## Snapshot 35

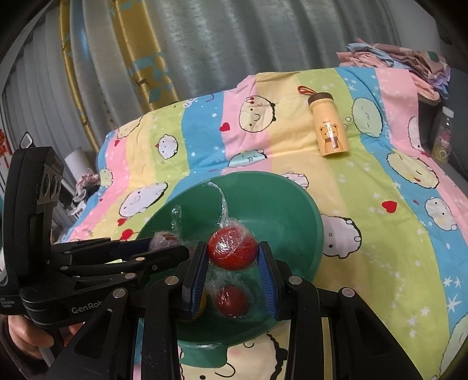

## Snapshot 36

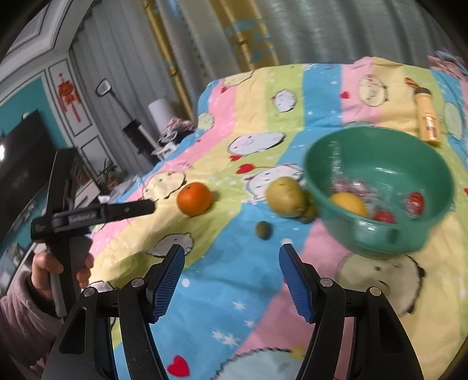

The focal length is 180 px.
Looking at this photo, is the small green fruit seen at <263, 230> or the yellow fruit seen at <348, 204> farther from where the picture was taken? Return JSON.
{"answer": "small green fruit"}
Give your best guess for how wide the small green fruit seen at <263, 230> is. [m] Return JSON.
{"answer_m": 0.024}
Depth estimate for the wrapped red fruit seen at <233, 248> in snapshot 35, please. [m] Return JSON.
{"answer_m": 0.110}
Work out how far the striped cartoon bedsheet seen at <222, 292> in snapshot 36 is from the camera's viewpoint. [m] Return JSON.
{"answer_m": 0.179}
